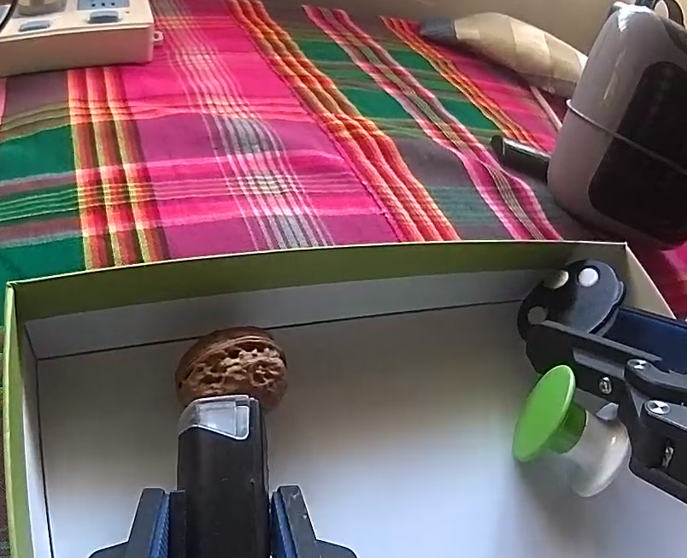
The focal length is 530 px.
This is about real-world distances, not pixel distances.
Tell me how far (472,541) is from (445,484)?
2.0 cm

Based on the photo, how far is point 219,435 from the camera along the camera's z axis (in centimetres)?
11.1

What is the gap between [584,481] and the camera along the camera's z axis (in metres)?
0.151

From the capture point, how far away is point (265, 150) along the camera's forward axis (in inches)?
9.34

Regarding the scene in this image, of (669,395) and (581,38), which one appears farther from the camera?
(581,38)

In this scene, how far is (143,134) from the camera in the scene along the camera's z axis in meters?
0.225

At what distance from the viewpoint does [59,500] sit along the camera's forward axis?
0.365 feet

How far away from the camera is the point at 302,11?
40.9cm

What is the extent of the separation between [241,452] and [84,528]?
0.048 meters

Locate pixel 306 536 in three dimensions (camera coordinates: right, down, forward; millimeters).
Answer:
(-6, 49, 92)

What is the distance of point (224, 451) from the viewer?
0.109m

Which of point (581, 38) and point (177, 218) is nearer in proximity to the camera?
point (177, 218)

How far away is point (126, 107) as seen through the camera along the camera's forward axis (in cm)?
23.9

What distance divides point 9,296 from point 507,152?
282 mm

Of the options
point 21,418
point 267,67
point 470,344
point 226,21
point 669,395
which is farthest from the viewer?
point 226,21

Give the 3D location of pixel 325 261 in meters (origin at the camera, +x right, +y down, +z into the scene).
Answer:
(-0.005, -0.005, 0.154)

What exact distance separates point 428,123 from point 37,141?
0.718ft
